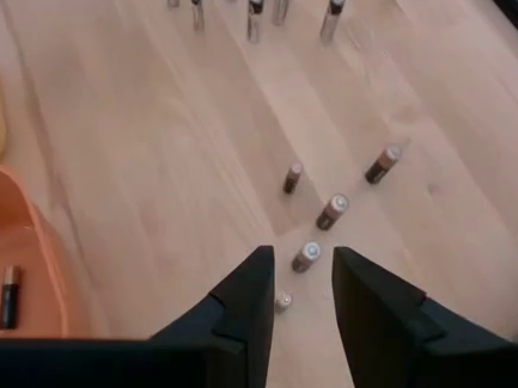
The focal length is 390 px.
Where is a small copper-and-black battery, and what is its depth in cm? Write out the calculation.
Position in the image: (10, 289)
Edge pixels: (7, 328), (11, 266)
Size in the image = sqrt((11 - 7)^2 + (328 - 266)^2) = 62 px
Real size: about 4.1 cm
Distance = focal length * real size / size in the image = 390 * 4.1 / 62 = 25.8 cm
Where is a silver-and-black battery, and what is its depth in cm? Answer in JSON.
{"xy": [336, 2], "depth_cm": 33.9}
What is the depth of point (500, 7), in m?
0.422
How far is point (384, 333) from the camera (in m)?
0.071
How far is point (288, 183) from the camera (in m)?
0.299
